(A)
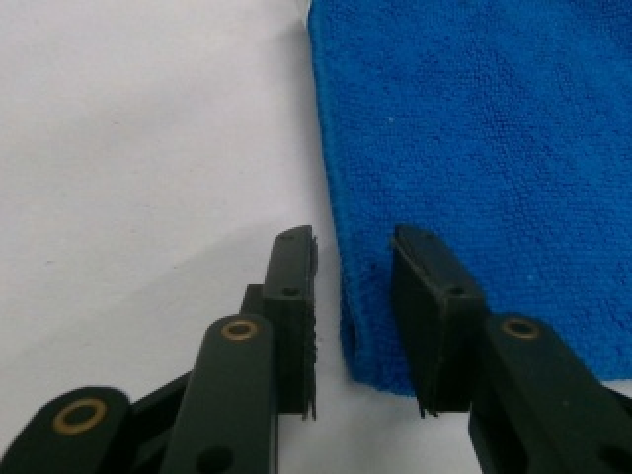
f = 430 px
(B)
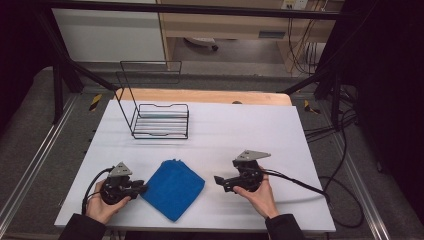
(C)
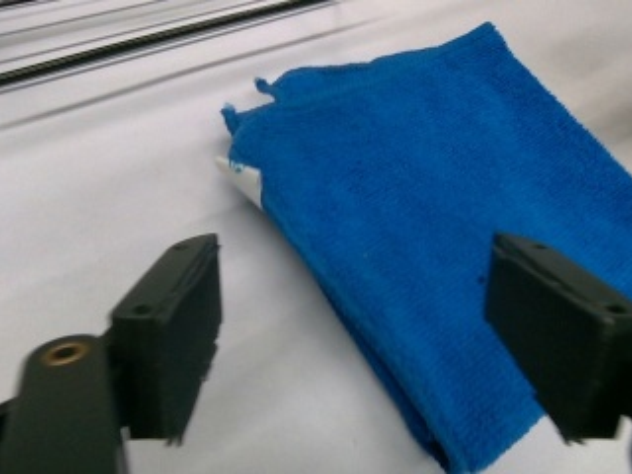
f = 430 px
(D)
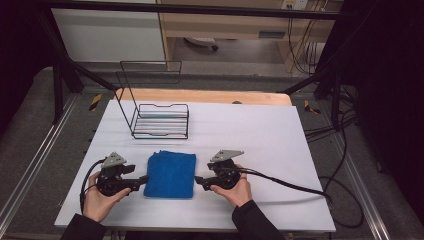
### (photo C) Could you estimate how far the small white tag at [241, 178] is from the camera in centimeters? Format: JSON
{"answer_cm": 15.2}

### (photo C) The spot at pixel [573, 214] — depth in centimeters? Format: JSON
{"answer_cm": 17.6}

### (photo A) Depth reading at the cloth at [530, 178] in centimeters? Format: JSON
{"answer_cm": 11.9}

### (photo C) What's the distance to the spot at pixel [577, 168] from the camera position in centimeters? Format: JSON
{"answer_cm": 18.9}

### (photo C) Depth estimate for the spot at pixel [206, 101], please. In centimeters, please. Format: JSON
{"answer_cm": 19.2}

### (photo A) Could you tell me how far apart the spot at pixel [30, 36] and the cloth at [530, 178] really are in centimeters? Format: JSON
{"answer_cm": 15.8}

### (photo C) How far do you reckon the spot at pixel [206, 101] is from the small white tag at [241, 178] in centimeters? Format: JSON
{"answer_cm": 6.1}

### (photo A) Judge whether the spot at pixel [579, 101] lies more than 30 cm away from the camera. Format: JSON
{"answer": false}

